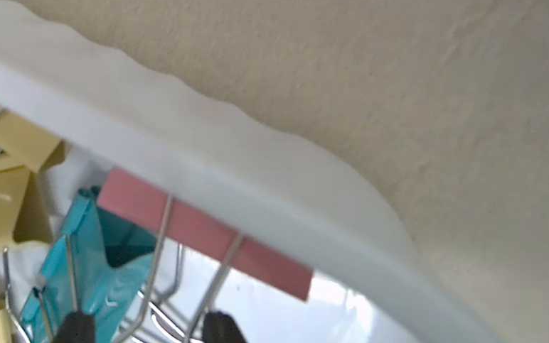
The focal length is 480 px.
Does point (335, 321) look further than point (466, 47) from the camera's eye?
Yes

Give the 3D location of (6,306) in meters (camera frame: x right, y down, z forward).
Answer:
(-0.085, 0.041, 0.146)

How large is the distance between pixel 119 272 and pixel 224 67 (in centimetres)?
6.1

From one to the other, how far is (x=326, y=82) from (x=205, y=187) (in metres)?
0.069

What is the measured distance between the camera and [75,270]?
0.136m

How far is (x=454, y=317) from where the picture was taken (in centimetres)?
6.2

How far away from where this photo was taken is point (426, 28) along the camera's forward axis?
115 millimetres

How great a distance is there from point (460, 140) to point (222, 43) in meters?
0.057

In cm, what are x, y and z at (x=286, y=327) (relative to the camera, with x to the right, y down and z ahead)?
(0.1, 3.8, 14.5)

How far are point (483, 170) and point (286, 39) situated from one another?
0.051 meters

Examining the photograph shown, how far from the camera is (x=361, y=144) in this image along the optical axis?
4.93 inches

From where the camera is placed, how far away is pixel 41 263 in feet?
0.474

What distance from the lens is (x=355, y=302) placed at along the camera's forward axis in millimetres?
140

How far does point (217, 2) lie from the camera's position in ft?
0.380

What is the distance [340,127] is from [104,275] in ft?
0.243

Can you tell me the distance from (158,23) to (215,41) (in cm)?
1.6

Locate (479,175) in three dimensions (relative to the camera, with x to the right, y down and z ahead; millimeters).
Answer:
(44, -1, 125)

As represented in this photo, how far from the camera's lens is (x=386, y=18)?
0.115 metres

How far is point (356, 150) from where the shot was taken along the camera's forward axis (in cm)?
12.6
